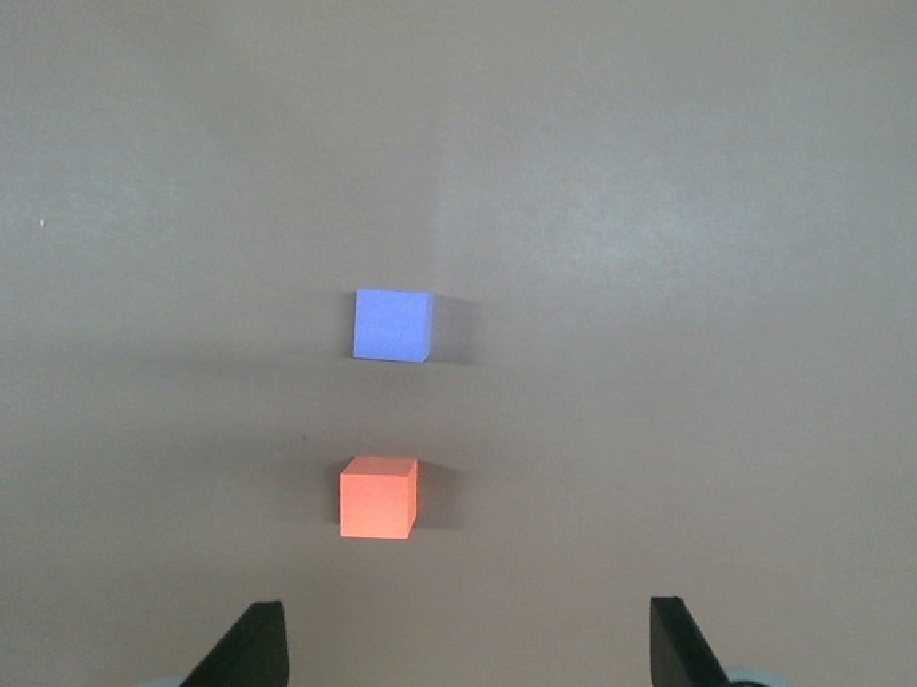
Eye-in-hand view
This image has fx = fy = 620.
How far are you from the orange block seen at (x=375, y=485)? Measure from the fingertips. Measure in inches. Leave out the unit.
16.2
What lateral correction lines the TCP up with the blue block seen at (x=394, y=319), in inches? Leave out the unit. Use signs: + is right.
-3.3
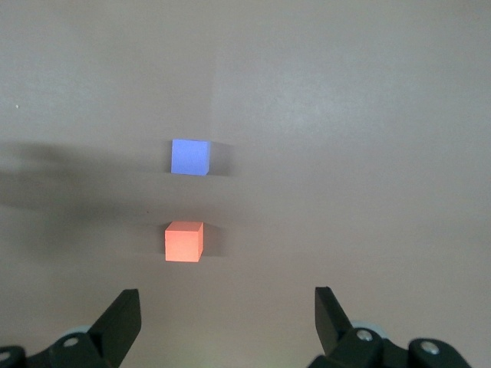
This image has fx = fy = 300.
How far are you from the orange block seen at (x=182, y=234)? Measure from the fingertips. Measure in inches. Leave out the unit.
15.7
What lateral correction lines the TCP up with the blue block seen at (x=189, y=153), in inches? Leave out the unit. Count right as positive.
-3.3
